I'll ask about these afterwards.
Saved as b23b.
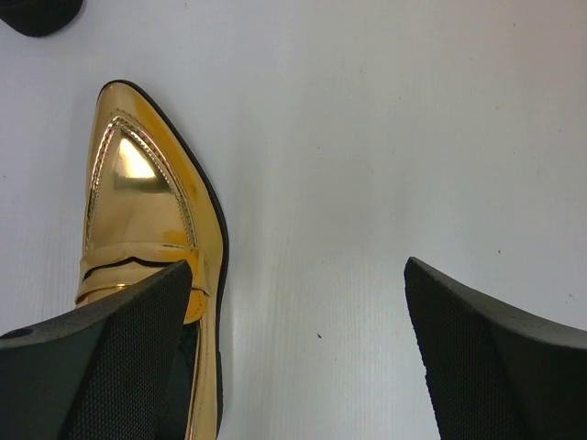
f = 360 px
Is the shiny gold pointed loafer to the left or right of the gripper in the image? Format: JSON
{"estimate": "left"}
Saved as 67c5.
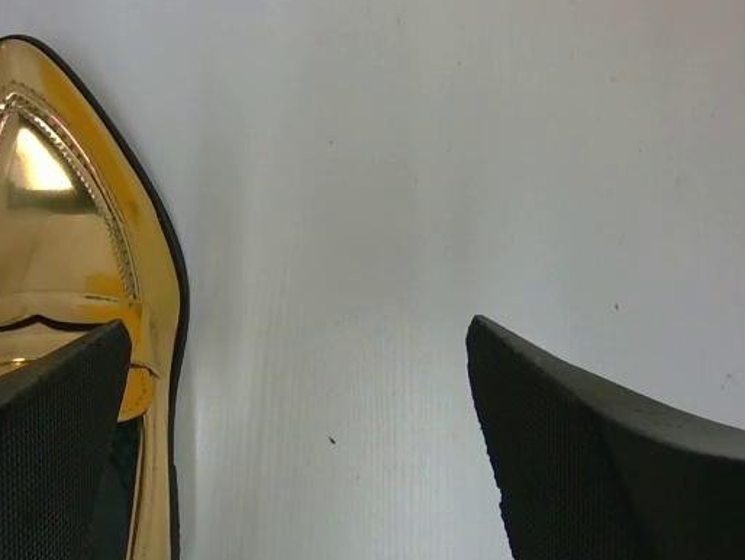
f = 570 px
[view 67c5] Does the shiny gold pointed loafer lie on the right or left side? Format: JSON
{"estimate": "left"}
